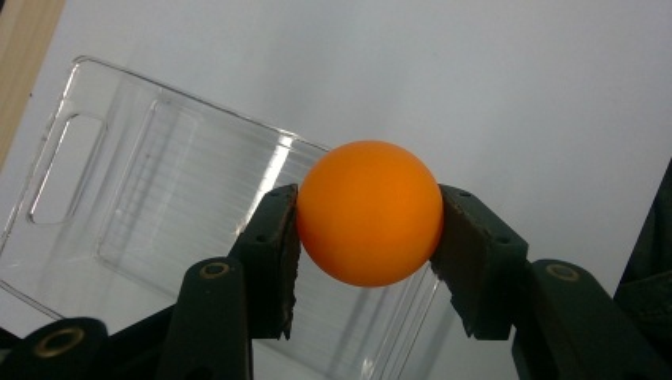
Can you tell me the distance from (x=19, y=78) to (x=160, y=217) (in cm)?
20.5

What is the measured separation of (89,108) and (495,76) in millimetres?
348

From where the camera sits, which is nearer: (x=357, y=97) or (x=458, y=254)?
(x=458, y=254)

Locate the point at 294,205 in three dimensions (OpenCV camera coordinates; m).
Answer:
(-0.011, 0.004, 0.087)

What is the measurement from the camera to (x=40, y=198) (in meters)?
0.318

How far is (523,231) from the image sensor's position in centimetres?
24.6

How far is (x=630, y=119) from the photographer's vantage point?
0.236 meters

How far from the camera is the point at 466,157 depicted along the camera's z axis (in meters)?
0.254

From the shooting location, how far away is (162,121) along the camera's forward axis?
29.7cm

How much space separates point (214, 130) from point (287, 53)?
0.289 ft

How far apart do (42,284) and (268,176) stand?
241 mm

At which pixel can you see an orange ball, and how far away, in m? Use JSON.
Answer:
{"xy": [368, 214], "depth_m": 0.074}

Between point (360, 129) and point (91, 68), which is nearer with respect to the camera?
point (360, 129)

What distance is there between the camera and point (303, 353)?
268 millimetres

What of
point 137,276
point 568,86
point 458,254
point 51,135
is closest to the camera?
point 458,254

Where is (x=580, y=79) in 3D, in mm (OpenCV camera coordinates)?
(174, -79, 242)

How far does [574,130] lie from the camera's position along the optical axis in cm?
24.2

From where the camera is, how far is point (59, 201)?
1.030 feet
